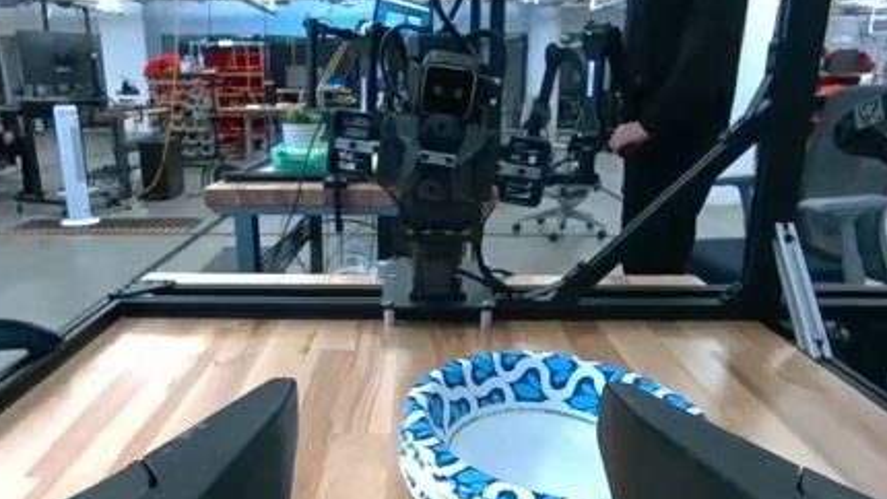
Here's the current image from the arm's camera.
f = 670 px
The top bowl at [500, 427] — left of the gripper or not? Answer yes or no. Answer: No
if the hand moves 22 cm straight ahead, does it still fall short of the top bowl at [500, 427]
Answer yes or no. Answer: Yes
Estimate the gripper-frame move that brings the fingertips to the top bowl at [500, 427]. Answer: Right 5.6 cm, then down 18.0 cm, then forward 29.7 cm
